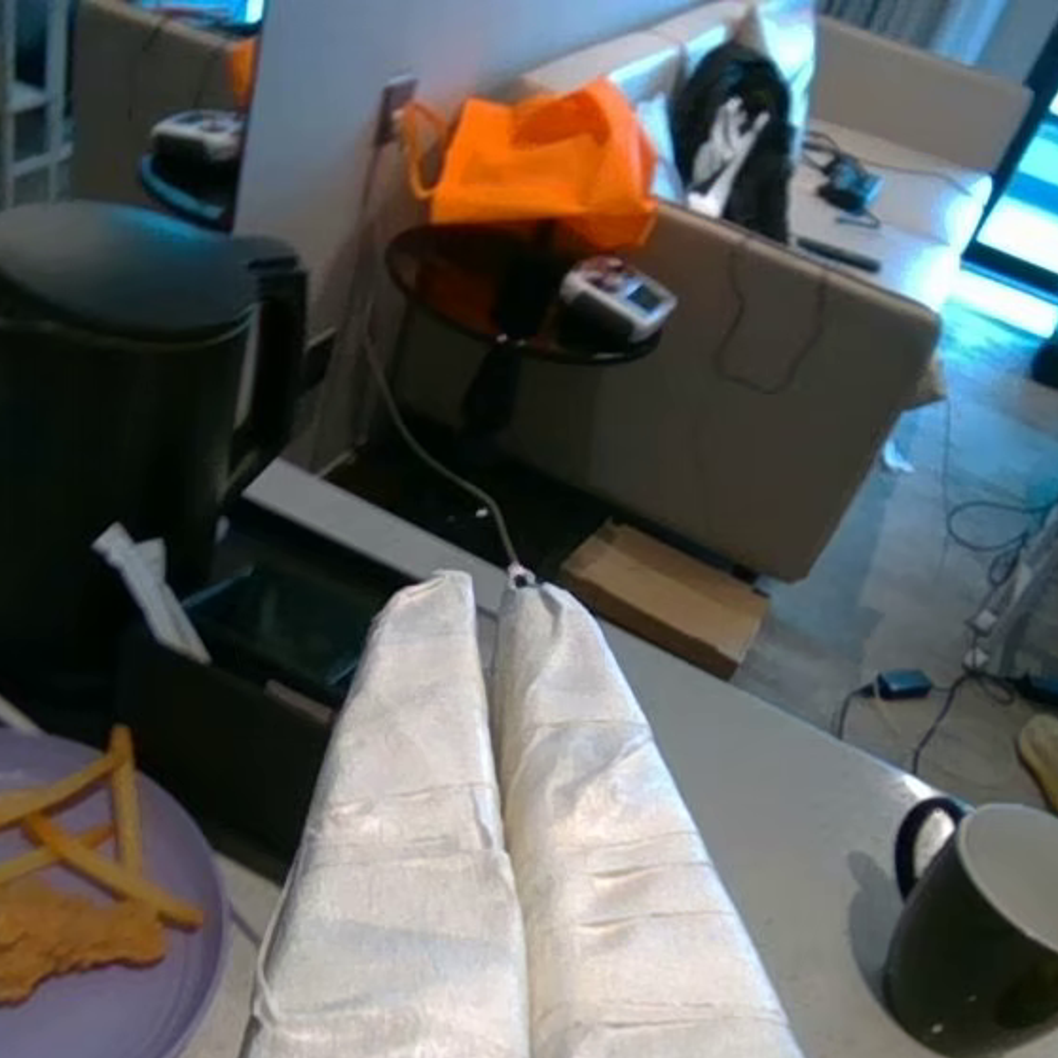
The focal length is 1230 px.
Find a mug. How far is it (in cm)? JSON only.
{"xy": [1009, 931], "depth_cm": 49.9}
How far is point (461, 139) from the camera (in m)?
1.859
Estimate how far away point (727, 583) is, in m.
2.198
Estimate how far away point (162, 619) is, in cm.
51.8
